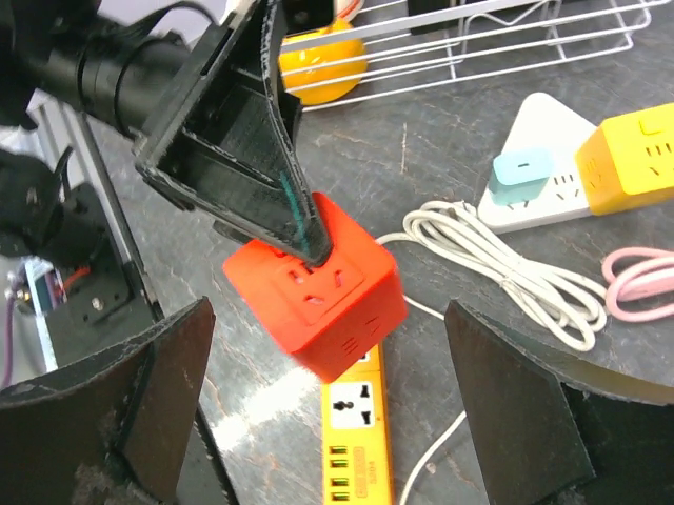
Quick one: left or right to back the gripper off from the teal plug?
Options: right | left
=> left
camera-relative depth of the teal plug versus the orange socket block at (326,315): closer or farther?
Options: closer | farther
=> farther
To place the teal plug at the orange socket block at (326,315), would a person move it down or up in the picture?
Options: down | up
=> down
